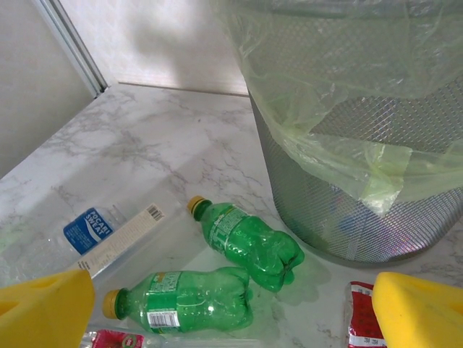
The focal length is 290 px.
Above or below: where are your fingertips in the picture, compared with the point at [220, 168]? below
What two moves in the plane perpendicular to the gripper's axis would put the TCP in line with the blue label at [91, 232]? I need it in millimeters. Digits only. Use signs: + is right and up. (-179, -140)
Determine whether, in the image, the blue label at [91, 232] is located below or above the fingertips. above
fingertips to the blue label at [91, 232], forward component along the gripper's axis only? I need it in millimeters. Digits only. 222
